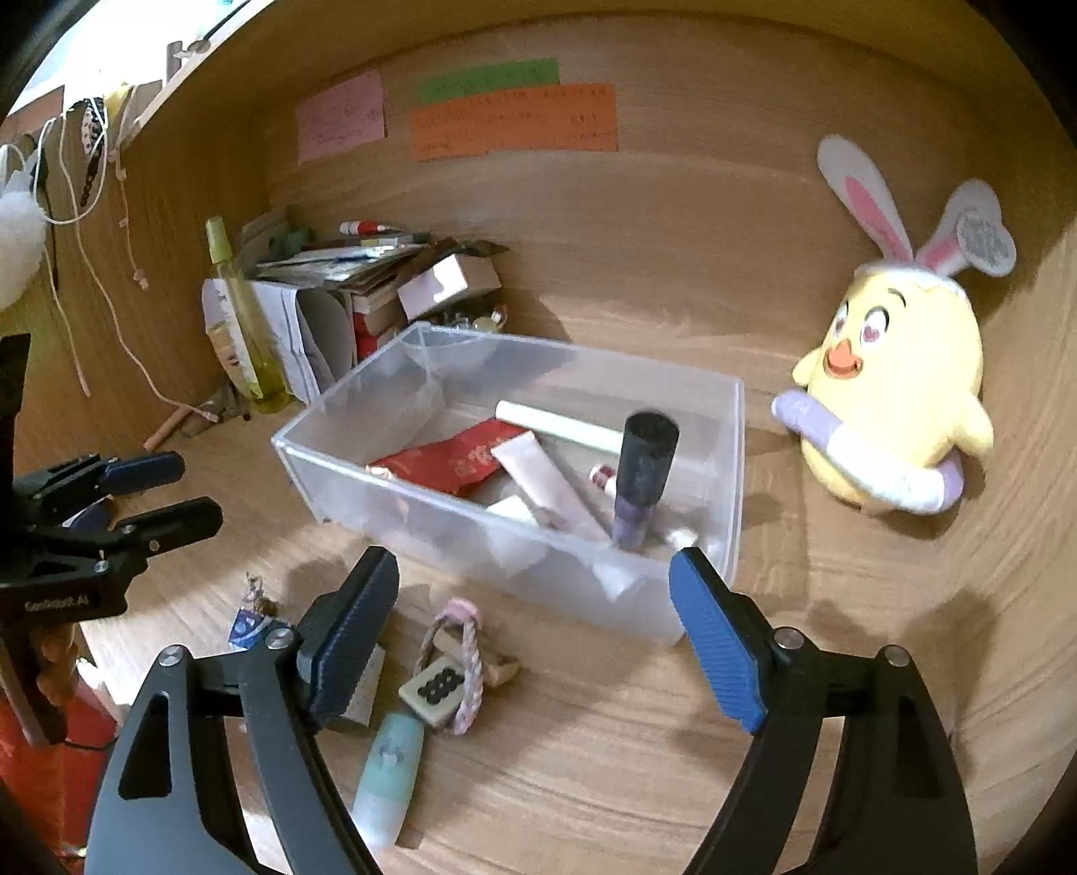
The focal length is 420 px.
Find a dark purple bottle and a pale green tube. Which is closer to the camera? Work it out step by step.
Dark purple bottle: pixel (643, 482), depth ≈ 19.3 cm
Pale green tube: pixel (391, 775), depth ≈ 13.6 cm
Depths: 13.6 < 19.3
Answer: pale green tube
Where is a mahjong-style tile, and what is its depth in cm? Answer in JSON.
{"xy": [441, 687], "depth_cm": 16.6}
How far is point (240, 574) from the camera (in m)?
0.235
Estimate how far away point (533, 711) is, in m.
0.173
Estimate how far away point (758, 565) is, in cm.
22.4
